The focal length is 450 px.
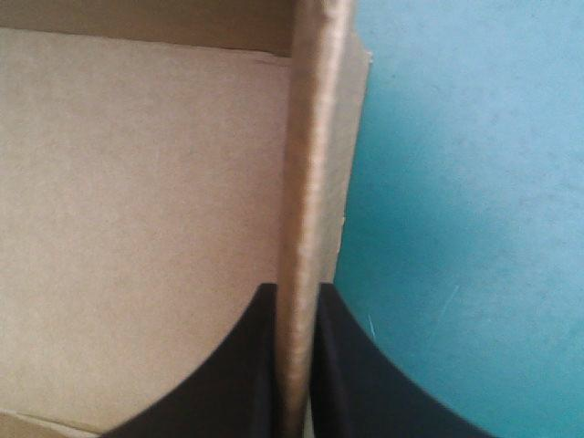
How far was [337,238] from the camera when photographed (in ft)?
0.56

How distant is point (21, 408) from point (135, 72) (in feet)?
0.55

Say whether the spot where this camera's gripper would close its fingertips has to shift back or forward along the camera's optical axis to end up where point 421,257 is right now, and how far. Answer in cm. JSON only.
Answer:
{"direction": "forward", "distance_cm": 4.7}

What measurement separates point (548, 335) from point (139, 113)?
17.3 cm

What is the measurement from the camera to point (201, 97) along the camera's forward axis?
168 millimetres

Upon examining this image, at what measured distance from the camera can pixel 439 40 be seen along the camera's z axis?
155mm

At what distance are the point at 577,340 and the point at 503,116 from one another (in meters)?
0.09

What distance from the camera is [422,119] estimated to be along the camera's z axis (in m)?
0.16

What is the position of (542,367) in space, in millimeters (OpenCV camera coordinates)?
(92, 62, 167)

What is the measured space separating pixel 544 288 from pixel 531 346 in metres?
0.02

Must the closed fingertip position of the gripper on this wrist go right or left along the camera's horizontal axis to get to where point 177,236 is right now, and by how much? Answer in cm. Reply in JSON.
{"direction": "left", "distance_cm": 4.8}

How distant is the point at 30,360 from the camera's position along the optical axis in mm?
209

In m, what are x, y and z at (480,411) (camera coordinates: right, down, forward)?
(0.073, 0.082, 0.175)

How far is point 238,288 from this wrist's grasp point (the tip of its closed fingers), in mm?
64

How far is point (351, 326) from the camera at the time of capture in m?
0.10

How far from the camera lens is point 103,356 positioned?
198 mm

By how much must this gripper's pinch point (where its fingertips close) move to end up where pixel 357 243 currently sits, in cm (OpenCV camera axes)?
(2.4, -1.5, 5.1)

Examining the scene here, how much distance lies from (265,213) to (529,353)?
11.0 cm

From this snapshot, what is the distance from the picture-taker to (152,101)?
17.3cm

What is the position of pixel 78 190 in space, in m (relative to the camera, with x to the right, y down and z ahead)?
(-0.089, -0.003, 0.190)

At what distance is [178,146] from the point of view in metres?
0.18

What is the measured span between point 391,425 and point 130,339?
0.523 ft
